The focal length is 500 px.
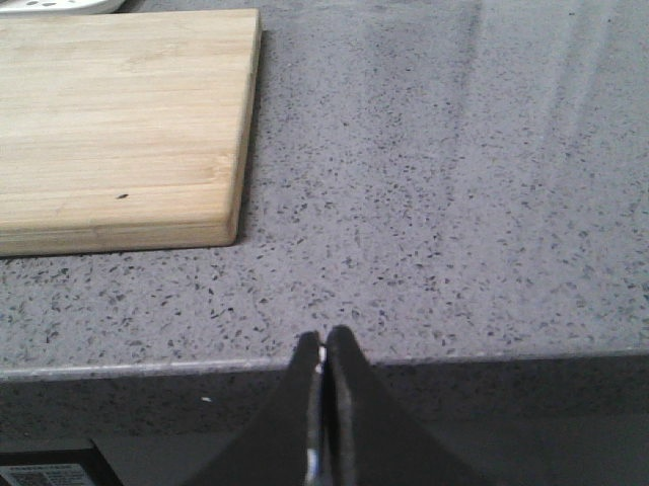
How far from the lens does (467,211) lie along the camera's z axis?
20.7 cm

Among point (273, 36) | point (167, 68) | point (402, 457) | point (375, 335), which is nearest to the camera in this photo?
point (402, 457)

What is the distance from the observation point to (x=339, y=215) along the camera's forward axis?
20.8 centimetres

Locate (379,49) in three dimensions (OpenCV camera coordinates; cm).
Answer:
(4.0, -12.4, 34.2)

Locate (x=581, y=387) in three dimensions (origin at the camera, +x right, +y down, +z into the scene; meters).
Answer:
(0.082, 0.049, 0.158)

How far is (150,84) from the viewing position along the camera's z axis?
0.27 meters

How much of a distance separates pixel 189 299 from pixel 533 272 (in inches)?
4.82

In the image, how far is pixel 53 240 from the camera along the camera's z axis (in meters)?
0.19

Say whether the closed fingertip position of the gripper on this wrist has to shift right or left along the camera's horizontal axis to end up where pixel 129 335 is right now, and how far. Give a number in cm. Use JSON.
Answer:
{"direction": "left", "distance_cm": 6.5}

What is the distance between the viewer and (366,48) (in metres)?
0.34

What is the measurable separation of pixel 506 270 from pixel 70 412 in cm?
15.4

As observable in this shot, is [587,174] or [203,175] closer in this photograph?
[203,175]

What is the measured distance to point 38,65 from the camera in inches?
11.52

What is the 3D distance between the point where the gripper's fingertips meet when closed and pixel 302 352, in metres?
0.02

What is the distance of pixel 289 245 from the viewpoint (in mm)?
194

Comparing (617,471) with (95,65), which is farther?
(95,65)

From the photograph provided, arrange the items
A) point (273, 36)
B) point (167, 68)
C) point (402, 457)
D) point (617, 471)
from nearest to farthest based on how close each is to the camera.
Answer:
point (402, 457) < point (617, 471) < point (167, 68) < point (273, 36)

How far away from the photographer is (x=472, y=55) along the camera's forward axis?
0.33 meters

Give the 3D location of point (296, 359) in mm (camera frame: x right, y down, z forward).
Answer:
(-5, 25, 97)

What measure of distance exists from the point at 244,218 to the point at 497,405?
0.12 meters

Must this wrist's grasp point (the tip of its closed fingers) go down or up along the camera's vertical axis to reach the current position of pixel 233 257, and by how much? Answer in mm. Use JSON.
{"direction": "up", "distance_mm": 22}

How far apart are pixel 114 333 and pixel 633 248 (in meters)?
0.19

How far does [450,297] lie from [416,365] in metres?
0.03

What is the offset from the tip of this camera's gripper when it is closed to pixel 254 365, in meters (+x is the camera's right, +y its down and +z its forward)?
(-0.024, 0.009, 0.037)

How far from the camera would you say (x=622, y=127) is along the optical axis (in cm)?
25.5

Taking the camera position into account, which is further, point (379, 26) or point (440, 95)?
point (379, 26)

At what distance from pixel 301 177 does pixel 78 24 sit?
22.6 cm
